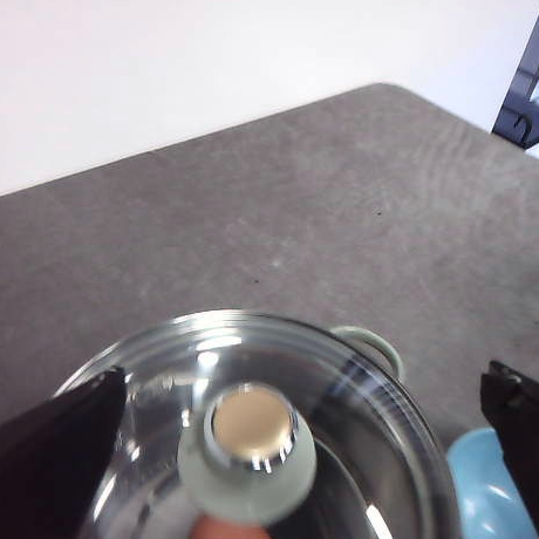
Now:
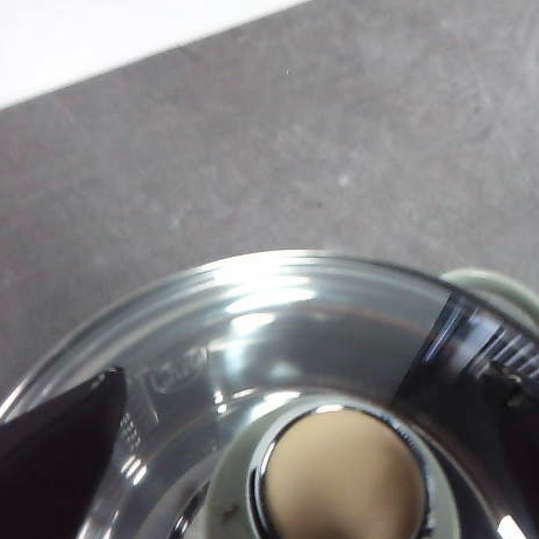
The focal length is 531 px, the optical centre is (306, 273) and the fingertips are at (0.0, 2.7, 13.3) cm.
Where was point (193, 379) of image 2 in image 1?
[162, 395]
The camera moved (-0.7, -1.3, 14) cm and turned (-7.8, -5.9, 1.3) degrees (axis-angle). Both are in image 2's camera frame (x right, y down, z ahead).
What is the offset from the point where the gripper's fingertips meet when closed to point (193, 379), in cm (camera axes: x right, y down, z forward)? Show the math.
Same point in image 1: (162, 395)
Lens distortion: small
Without the rotation = (162, 395) rotated by (7.8, 5.9, -1.3) degrees = (224, 321)
Disparity in y = 321 − 379 = -58 px
Pixels from centre = 321 − 273 = 48 px
Depth = (focal length × move down − pixels from centre × move ahead) / disparity = (531 × (-1.3) − 48 × 14) / (-58) = (-690.3 − 672) / (-58) = -1362.3 / (-58) = 23.5 cm
Right of the camera = (x − centre x) × depth / focal length = (193 − 306) × 23.5 / 531 = -5.0 cm
Down from the camera = (y − centre y) × depth / focal length = (379 − 273) × 23.5 / 531 = 4.7 cm
From the fingertips = (right, down, depth) − fingertips = (-5.0, 4.7, 23.5) − (0.0, 2.7, 13.3) = (-5.0, 2.0, 10.2) cm
Between the fingers? no
